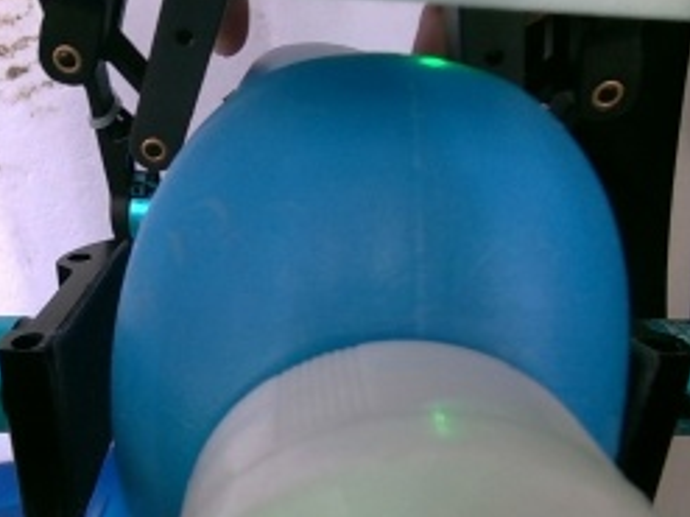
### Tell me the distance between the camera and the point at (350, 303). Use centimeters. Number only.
7.6

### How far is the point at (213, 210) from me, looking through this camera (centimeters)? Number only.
8.0

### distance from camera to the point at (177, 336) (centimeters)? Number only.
7.8

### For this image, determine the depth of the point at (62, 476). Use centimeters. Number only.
9.1

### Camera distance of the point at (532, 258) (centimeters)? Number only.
8.2

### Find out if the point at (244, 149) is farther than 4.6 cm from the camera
yes

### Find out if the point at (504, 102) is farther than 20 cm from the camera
no

